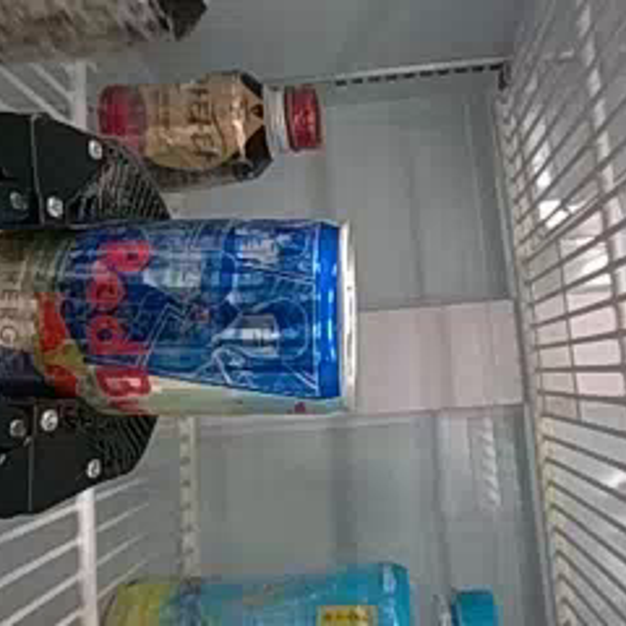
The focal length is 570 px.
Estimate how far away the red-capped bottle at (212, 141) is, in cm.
32.0
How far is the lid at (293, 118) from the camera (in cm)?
33.1
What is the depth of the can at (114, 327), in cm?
14.6
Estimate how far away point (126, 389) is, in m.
0.141
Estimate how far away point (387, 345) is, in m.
0.462
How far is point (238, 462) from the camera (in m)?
0.470
